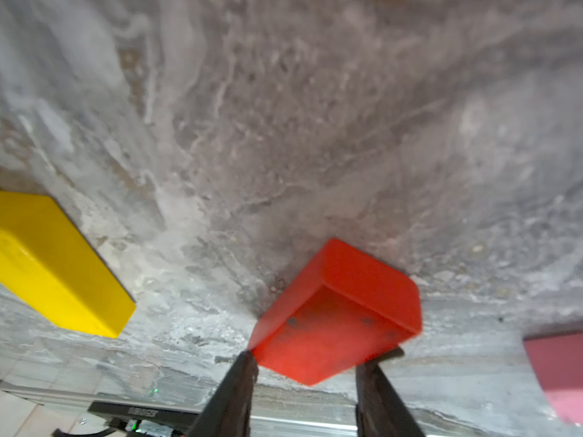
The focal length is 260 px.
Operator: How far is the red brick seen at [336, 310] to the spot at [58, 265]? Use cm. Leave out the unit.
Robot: 8.3
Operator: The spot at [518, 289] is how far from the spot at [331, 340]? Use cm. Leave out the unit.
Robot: 5.2
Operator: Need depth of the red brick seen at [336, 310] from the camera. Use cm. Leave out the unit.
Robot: 6.5
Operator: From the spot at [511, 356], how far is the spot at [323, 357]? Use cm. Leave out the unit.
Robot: 6.6
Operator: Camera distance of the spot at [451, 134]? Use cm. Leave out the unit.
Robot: 4.4
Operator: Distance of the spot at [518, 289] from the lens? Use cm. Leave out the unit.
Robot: 6.6
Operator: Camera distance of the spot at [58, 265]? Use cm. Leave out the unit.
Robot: 8.3
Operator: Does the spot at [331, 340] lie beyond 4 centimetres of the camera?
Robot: Yes.
